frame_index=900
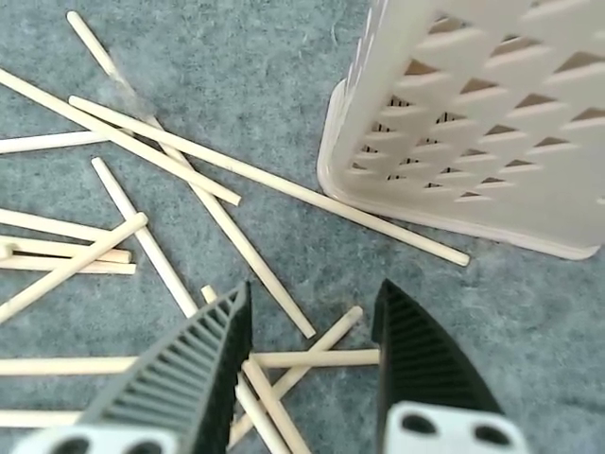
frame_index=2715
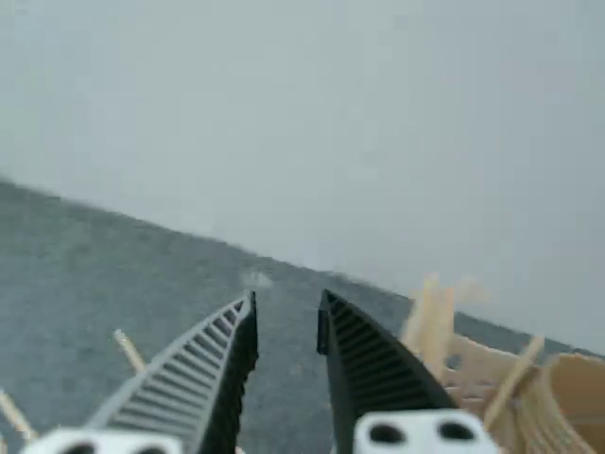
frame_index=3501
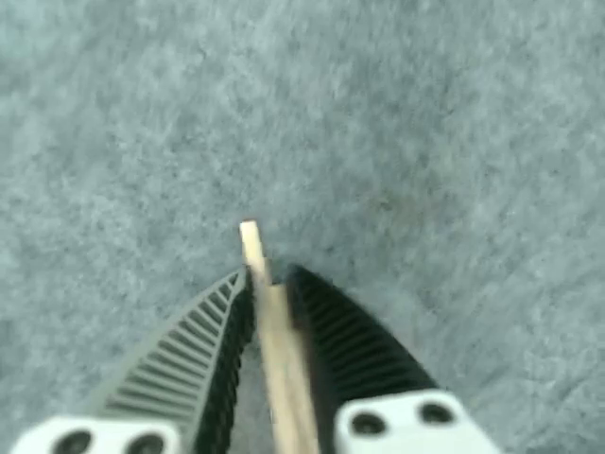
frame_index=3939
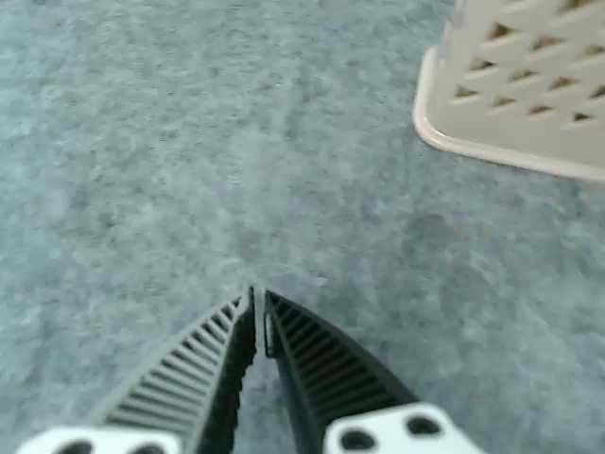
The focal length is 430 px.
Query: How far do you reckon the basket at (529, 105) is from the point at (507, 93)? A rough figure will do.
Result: As the crow flies, the basket at (529, 105) to the point at (507, 93) is 1 centimeter.
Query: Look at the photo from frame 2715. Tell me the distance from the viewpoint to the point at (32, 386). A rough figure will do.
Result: The range from the camera to the point at (32, 386) is 35 centimeters.
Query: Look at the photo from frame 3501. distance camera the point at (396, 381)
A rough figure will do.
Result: The point at (396, 381) lies at roughly 9 centimeters from the camera.
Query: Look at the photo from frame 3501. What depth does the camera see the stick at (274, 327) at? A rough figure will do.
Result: In camera coordinates, the stick at (274, 327) has a depth of 12 centimeters.
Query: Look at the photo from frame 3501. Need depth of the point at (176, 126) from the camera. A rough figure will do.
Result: The point at (176, 126) lies at roughly 12 centimeters from the camera.
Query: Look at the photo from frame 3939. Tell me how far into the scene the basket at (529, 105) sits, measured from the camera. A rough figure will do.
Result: The basket at (529, 105) sits 19 centimeters from the camera.
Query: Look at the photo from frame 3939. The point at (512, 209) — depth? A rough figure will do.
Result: From where the picture was taken, the point at (512, 209) is about 20 centimeters away.
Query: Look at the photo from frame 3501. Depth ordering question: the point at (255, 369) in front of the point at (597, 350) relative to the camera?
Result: yep
